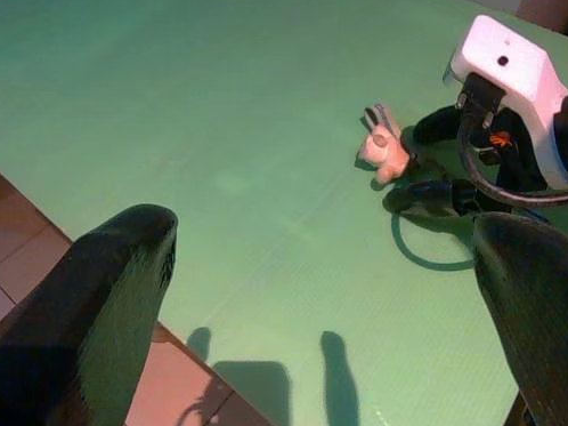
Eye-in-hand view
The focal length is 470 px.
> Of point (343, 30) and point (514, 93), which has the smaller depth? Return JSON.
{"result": "point (514, 93)"}
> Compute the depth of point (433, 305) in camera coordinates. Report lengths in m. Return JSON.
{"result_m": 0.295}
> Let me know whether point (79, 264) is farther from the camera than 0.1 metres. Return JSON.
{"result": false}
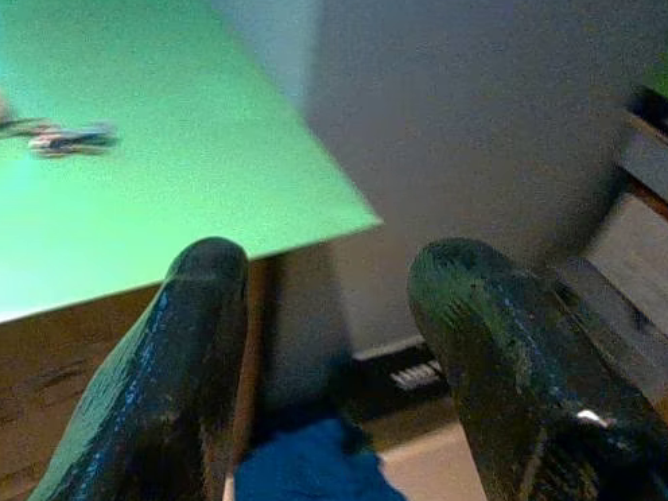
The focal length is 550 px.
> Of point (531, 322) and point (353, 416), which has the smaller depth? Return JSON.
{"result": "point (531, 322)"}
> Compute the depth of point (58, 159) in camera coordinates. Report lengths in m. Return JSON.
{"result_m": 0.403}
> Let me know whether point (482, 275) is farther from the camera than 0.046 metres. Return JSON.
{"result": true}
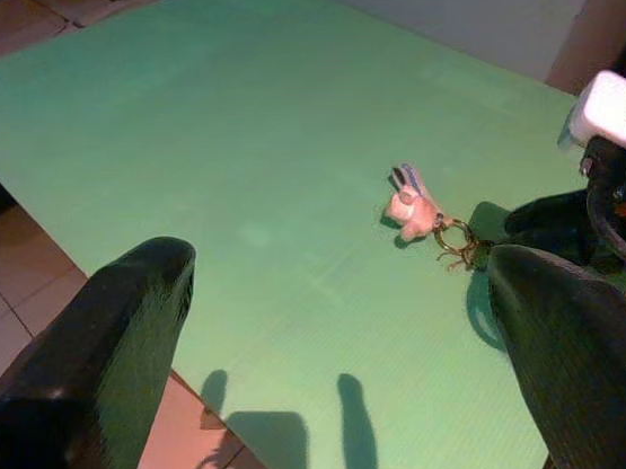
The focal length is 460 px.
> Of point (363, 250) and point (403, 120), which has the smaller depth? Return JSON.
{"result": "point (363, 250)"}
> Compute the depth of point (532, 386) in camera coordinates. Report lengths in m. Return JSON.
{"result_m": 0.085}
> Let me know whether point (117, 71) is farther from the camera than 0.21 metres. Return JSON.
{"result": true}
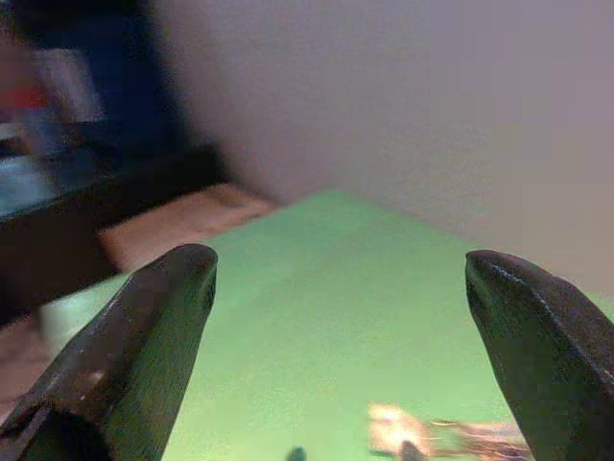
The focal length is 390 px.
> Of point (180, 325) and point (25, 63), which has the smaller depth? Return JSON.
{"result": "point (180, 325)"}
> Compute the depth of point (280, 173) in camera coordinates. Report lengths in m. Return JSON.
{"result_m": 0.892}
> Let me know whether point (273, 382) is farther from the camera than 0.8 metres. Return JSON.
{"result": false}
